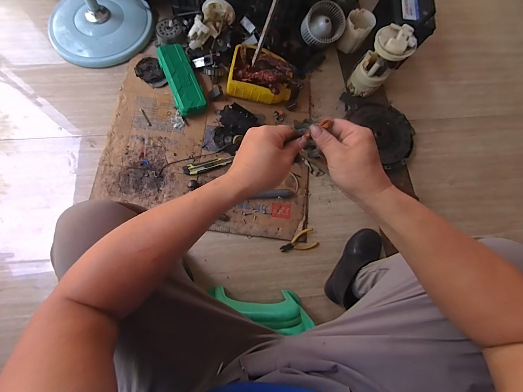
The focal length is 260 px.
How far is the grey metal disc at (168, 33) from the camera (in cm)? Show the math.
Edge pixels: (155, 31), (185, 31)
True size across the view ≈ 11.4 cm
Apparent size = 185 − 155 = 30 px
Depth = focal length × true size / apparent size = 260 × 11.4 / 30 = 98.8 cm
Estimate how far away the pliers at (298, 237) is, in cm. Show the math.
Edge pixels: (279, 249), (319, 243)
True size across the view ≈ 12.1 cm
Apparent size = √((319 − 279)² + (249 − 243)²) = 40 px
Depth = focal length × true size / apparent size = 260 × 12.1 / 40 = 78.7 cm
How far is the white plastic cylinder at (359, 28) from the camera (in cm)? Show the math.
Edge pixels: (367, 9), (345, 54)
True size across the view ≈ 18.6 cm
Apparent size = √((367 − 345)² + (54 − 9)²) = 50 px
Depth = focal length × true size / apparent size = 260 × 18.6 / 50 = 96.7 cm
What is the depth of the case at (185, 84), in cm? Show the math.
Edge pixels: (169, 45), (196, 115)
True size across the view ≈ 26.9 cm
Apparent size = √((196 − 169)² + (115 − 45)²) = 75 px
Depth = focal length × true size / apparent size = 260 × 26.9 / 75 = 93.3 cm
